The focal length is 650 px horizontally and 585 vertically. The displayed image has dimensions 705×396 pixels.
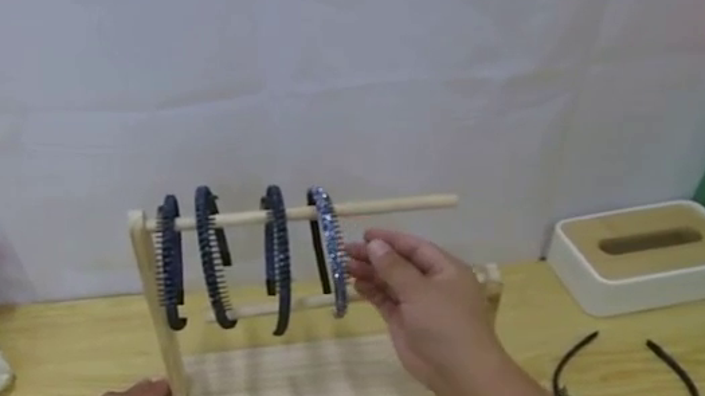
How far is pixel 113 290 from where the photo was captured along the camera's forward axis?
740mm

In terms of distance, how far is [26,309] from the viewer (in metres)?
0.76

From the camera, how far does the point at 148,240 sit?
501 mm

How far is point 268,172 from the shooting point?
686 millimetres

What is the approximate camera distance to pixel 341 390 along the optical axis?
644 mm

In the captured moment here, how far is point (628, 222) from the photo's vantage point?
2.570ft

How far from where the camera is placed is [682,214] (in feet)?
2.60

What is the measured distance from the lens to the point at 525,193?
0.78 m

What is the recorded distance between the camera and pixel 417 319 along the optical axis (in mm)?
478
